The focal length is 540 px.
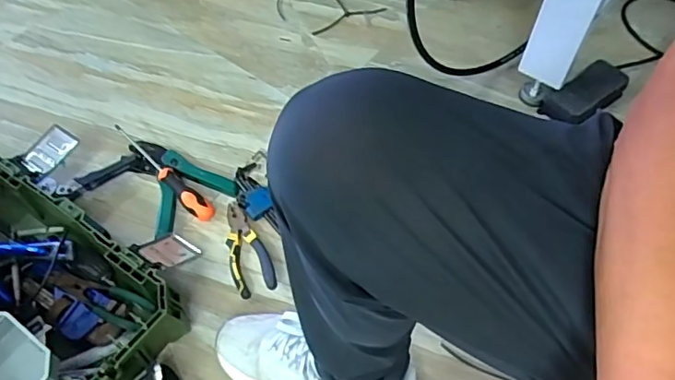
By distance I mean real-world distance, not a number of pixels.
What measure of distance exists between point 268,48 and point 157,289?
60.9 centimetres

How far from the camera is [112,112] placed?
3.330 ft

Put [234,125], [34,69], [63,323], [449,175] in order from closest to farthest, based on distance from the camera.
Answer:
[449,175], [63,323], [234,125], [34,69]

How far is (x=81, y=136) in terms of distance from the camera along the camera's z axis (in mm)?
962

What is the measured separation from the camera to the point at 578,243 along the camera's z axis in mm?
317

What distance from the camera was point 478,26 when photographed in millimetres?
1160

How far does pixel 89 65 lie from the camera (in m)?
1.093

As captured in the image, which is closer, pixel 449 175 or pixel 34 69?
pixel 449 175

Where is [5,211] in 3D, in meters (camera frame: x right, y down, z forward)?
(-0.534, 0.035, 0.874)

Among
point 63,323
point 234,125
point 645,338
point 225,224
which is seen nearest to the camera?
point 645,338

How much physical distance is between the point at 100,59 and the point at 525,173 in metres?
1.020

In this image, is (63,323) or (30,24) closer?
(63,323)

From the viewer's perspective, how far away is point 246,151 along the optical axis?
0.951 metres

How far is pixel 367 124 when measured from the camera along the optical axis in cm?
31.7

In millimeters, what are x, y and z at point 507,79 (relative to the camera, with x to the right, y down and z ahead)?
(329, -213, 1051)

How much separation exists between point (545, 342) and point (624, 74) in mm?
914

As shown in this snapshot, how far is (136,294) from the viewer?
2.499 feet

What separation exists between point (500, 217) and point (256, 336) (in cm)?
46.7

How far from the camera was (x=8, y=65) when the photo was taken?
1.107m

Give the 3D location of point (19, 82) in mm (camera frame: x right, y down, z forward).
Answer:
(-629, -213, 1074)

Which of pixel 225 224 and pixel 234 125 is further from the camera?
pixel 234 125

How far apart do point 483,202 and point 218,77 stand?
0.852m

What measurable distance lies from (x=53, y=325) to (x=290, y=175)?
58.4 centimetres
